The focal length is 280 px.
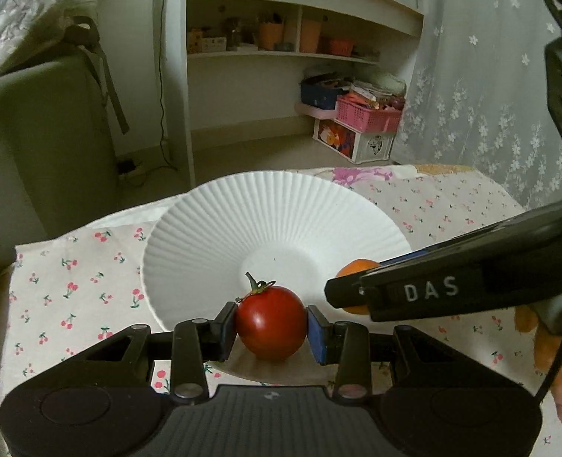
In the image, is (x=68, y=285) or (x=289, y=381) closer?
(x=289, y=381)

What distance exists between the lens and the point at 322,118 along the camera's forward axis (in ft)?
3.866

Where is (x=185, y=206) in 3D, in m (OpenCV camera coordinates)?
(-0.085, -0.020, 0.236)

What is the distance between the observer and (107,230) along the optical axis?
0.249 m

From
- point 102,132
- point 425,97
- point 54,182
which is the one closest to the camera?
point 54,182

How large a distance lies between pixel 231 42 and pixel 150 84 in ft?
1.101

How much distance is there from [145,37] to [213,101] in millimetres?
418

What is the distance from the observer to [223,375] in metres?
0.166

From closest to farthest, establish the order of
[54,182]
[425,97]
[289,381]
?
[289,381]
[54,182]
[425,97]

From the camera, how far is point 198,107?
105.2cm

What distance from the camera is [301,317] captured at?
0.132m

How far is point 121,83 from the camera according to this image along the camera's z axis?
2.570ft

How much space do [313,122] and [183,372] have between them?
4.757 ft

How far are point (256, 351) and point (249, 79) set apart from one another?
120.1 centimetres

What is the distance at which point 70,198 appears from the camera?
11.69 inches

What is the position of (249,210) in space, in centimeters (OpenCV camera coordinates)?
(-3.0, -1.7, 26.3)

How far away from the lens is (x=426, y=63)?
0.817 m

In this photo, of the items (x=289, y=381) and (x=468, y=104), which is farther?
(x=468, y=104)

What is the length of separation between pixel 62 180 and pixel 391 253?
0.385 meters

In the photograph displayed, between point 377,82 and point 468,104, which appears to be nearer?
point 468,104

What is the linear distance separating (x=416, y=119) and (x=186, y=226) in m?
1.073

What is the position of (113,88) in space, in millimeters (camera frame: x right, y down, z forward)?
(-389, -338, 509)

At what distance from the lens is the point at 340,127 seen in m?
1.176
